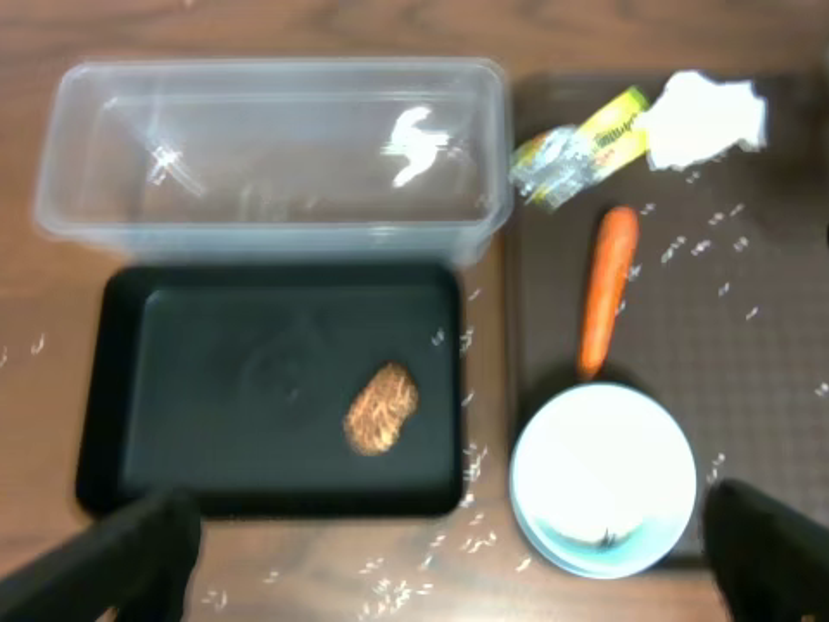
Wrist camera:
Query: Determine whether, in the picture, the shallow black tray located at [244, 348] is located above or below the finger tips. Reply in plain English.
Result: The shallow black tray located at [244, 348] appears above the finger tips in the picture.
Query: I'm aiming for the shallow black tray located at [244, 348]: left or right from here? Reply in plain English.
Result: Relative to my fingers, the shallow black tray located at [244, 348] is on my left.
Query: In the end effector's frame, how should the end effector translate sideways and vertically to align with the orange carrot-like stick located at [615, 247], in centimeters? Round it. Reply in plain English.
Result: The sideways and vertical offset from the gripper's axis to the orange carrot-like stick located at [615, 247] is 13 centimetres right and 7 centimetres down.
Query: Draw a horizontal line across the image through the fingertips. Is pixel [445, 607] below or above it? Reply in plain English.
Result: Pixel [445, 607] appears below the fingertips in the image.
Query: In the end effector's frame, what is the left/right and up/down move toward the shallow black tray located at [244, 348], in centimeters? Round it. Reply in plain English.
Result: In the tool frame, pointing the fingers straight at the shallow black tray located at [244, 348] calls for a shift of 17 centimetres left and 15 centimetres down.
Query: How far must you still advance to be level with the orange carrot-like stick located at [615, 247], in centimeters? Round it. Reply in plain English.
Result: The orange carrot-like stick located at [615, 247] lies ahead of the gripper tips, along the gripper axis, by 34 centimetres.
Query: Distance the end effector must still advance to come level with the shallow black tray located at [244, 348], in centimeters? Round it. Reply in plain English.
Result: Along where the gripper points, the separation between its tips and the shallow black tray located at [244, 348] is 31 centimetres.
